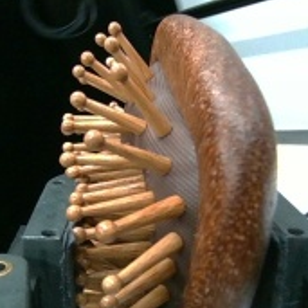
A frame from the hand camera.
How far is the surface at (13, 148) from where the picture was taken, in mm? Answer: 1341 mm
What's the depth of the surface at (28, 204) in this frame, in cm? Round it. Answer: 140 cm
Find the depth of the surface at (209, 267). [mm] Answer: 66 mm
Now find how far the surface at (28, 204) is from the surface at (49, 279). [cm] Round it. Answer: 140 cm
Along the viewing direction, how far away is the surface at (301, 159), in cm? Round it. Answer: 52 cm
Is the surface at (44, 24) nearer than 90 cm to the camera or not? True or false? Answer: false
